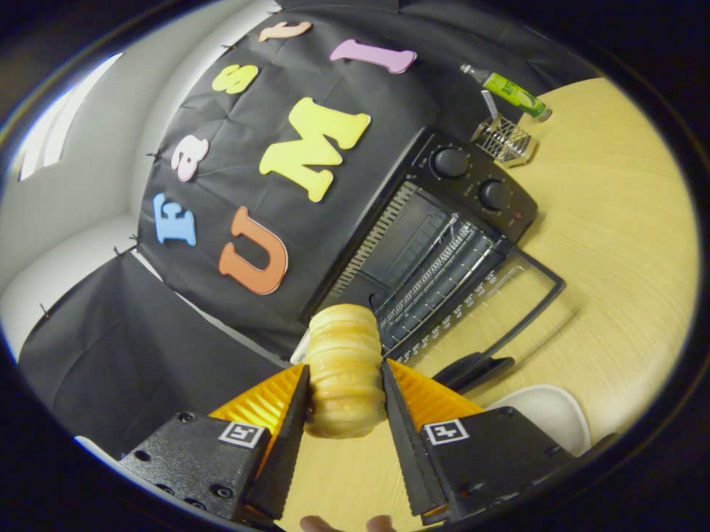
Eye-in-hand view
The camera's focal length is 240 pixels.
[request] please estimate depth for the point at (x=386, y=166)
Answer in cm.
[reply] 62.4
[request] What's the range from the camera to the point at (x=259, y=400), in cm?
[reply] 8.8
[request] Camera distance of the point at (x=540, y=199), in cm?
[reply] 25.1
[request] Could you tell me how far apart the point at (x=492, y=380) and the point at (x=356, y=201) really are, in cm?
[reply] 61.6
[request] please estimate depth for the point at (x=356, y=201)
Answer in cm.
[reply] 67.1
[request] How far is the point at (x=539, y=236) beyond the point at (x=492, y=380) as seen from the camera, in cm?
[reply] 5.3
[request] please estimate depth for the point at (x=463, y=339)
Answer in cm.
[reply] 26.9
